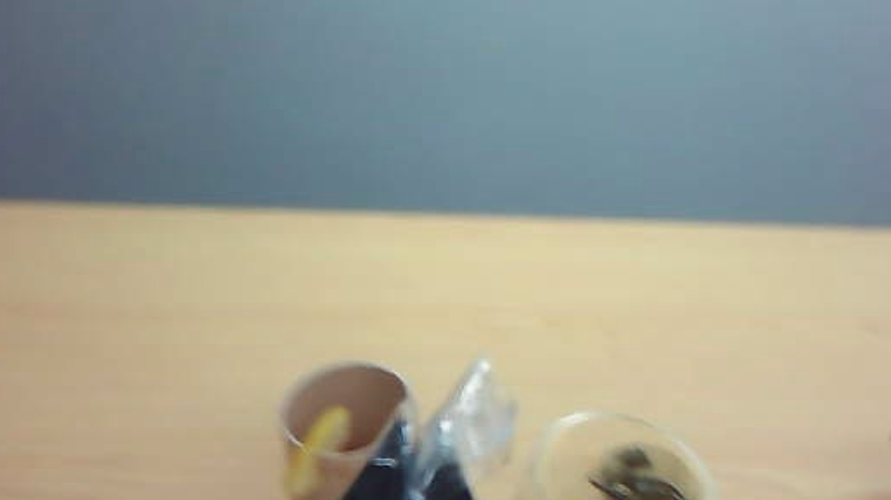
Question: Is the fingertip distance to the lemon slice at column 329, row 431 shorter than 50 cm? True or false?
Answer: True.

Question: To grab the beige cup at column 371, row 391, do I steer left or right?
Answer: Left.

Question: What's the depth to the beige cup at column 371, row 391?
Answer: 47.9 cm.

